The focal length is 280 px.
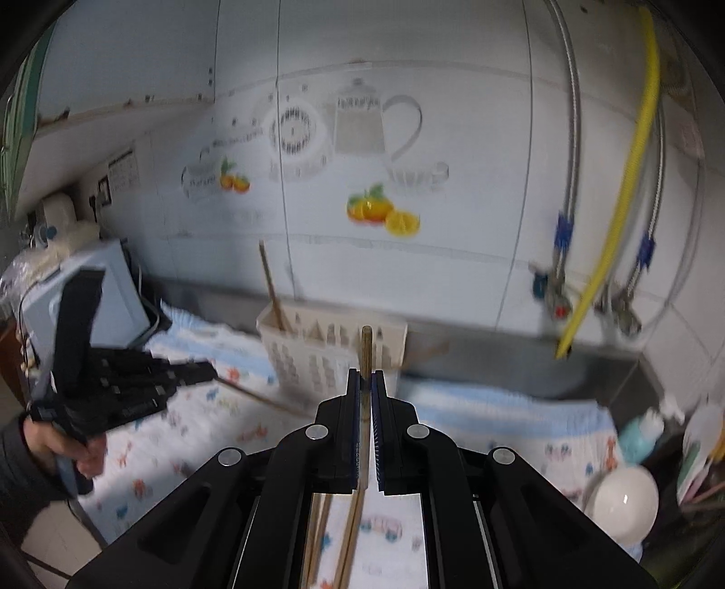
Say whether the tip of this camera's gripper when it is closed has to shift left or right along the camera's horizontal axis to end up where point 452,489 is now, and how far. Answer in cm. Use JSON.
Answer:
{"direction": "right", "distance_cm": 2.1}

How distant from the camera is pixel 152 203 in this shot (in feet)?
1.495

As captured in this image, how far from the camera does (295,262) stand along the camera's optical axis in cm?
43.5

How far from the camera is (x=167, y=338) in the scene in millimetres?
546

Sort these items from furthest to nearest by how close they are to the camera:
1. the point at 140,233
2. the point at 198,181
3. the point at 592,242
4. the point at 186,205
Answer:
the point at 140,233 → the point at 186,205 → the point at 198,181 → the point at 592,242

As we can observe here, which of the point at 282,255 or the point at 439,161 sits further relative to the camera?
the point at 282,255

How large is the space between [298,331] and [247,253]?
0.571 ft

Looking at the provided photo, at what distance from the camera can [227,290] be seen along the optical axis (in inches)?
19.79

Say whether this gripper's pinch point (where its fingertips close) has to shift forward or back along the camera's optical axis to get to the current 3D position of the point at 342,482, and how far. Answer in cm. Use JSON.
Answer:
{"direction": "back", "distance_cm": 6.4}

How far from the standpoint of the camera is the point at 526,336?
14.71 inches

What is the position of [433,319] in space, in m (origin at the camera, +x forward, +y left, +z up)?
(0.417, -0.109, -0.017)

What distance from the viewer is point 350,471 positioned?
66mm

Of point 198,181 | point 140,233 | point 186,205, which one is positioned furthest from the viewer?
point 140,233

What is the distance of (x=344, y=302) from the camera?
0.449 metres

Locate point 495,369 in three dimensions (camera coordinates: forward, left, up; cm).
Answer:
(40.2, -21.4, -9.8)

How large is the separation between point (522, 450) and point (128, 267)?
86.1cm

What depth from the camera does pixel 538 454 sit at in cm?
30.9

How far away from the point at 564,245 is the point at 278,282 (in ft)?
1.436

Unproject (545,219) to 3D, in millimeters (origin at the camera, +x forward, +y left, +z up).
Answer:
(287, -234, 113)

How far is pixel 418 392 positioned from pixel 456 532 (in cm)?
40.4

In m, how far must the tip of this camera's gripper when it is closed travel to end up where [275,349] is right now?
0.270

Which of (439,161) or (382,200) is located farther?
(382,200)

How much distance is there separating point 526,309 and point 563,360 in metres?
0.115

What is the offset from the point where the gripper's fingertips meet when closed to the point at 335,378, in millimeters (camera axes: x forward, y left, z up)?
(229, 36, -56)

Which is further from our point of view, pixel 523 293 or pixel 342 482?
pixel 523 293

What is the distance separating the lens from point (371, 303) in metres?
0.436

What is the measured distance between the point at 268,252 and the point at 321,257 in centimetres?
9.7
